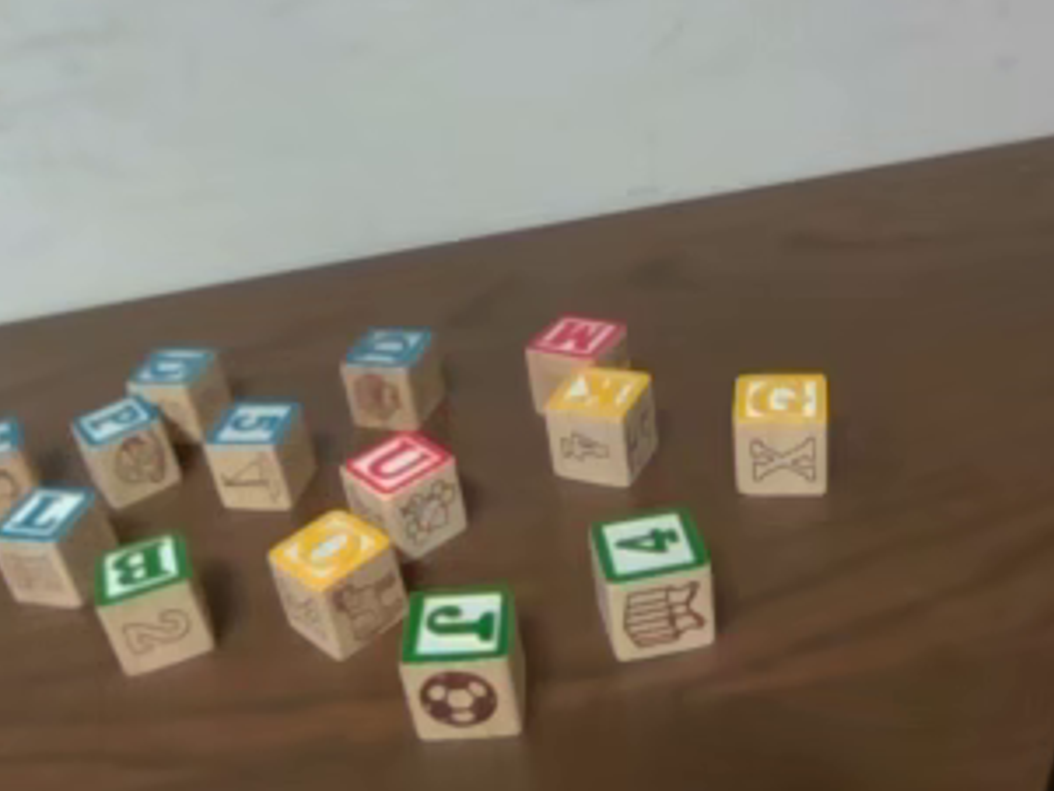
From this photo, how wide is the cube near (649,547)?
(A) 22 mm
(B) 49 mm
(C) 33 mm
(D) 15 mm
C
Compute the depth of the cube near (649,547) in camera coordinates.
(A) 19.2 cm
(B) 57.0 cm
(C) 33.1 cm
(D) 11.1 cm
C
